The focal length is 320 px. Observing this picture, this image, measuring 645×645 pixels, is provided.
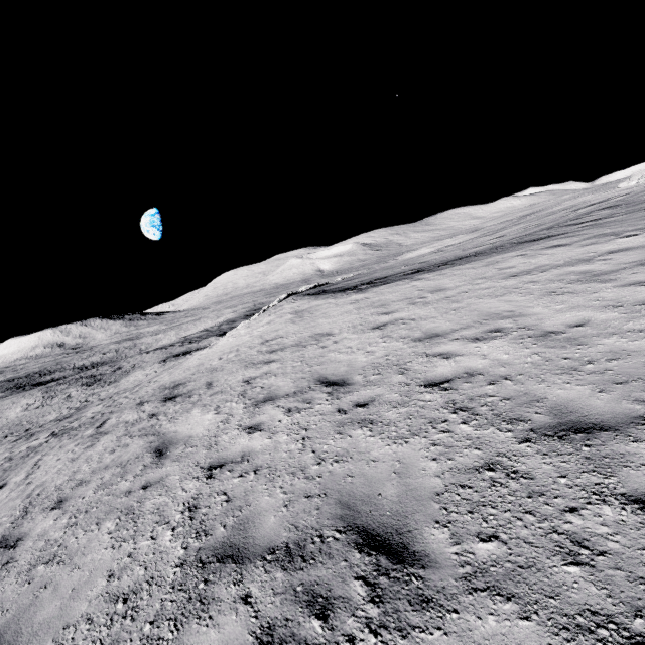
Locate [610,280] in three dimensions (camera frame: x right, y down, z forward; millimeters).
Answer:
(6315, -918, 7078)

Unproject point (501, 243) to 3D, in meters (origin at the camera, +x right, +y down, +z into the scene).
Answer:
(9.19, -4.06, 16.56)

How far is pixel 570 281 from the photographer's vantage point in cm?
777

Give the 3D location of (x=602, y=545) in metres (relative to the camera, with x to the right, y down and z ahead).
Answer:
(2.09, 1.67, 2.41)

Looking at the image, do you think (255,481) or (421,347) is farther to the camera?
(421,347)

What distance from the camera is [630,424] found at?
337 cm

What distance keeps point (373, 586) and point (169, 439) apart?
659 centimetres

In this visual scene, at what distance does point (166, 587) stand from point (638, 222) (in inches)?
600

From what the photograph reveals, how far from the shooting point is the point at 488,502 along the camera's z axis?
3.09 m

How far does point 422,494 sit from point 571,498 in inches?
51.6

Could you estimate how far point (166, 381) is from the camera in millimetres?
16109

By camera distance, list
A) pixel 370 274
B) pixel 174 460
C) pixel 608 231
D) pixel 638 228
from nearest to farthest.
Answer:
pixel 174 460 < pixel 638 228 < pixel 608 231 < pixel 370 274

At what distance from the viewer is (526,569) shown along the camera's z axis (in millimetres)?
2420

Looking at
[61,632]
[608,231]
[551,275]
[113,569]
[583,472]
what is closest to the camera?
[583,472]

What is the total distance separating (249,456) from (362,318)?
653 cm

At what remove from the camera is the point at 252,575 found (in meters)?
3.16

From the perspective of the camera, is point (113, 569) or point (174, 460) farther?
point (174, 460)

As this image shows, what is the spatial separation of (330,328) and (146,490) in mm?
7302

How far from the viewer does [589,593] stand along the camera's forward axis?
2162 millimetres

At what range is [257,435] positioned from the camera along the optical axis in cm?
609

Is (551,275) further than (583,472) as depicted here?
Yes

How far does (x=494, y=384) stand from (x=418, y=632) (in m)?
3.55

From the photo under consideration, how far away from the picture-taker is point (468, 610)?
2293mm
